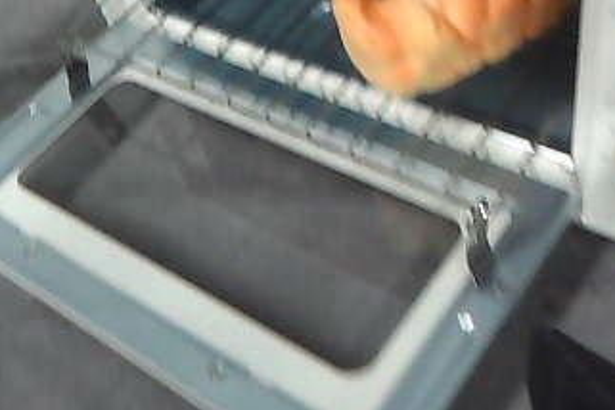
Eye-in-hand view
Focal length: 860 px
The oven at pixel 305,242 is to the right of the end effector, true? Yes
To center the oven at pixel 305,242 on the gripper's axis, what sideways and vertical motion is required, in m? Right: 0.024 m, then down: 0.133 m
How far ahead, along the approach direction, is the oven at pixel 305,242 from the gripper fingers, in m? 0.291 m
